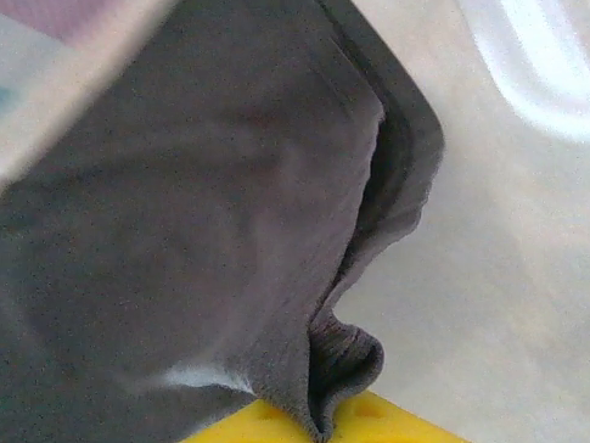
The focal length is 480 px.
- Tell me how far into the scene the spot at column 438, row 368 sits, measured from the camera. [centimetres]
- 28.3 cm
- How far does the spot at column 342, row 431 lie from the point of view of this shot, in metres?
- 0.071 m
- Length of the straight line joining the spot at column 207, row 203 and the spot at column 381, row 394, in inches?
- 7.1 in
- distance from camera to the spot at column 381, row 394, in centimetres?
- 29.9 cm
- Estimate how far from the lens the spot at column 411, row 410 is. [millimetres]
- 289 mm
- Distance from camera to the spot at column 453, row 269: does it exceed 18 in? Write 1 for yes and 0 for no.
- 0
